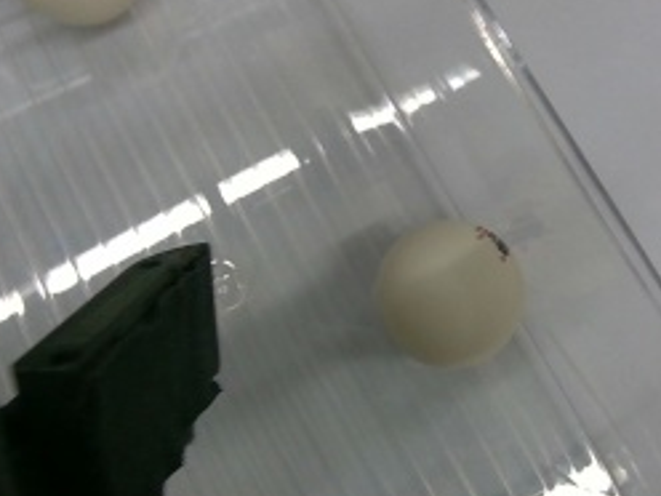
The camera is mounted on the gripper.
For a two-finger grasp, how wide is the table tennis ball near (451, 281)?
1.6 inches.

Give me the range from the camera to the table tennis ball near (451, 281).
5.9 inches.

